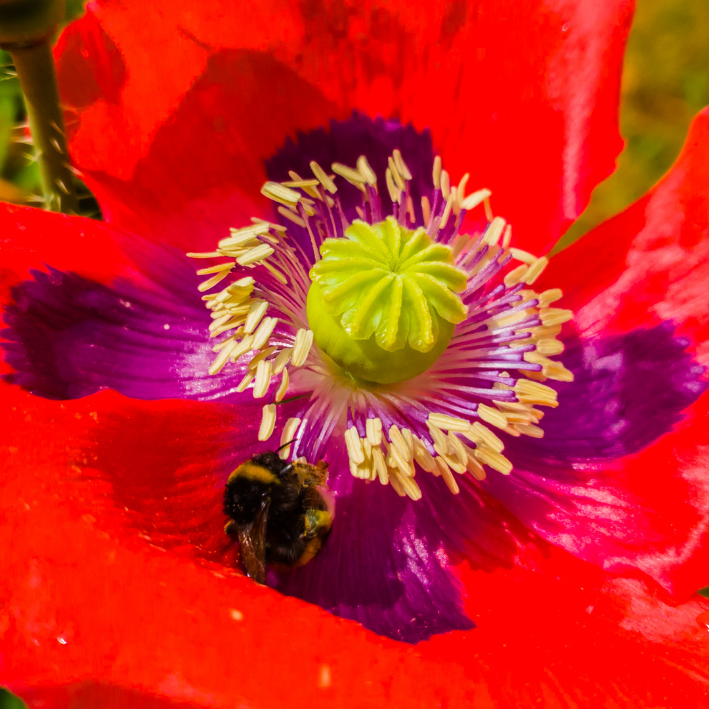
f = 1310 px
Prompt: The ring of stamens at (352, 406) width? I need it in centimeters. Tell me briefly.
Response: Maybe 4.0 centimeters.

Prompt: The yellow-green ovary at (384, 300) width? I need it in centimeters. Tell me briefly.
Response: Maybe 1.9 centimeters.

Prompt: The bumblebee at (276, 512) width? I need it in centimeters. Tell me briefly.
Response: Maybe 1.2 centimeters.

Prompt: The hairy flower stem at (46, 123) width? I need it in centimeters. Tell me briefly.
Response: Maybe 0.4 centimeters.

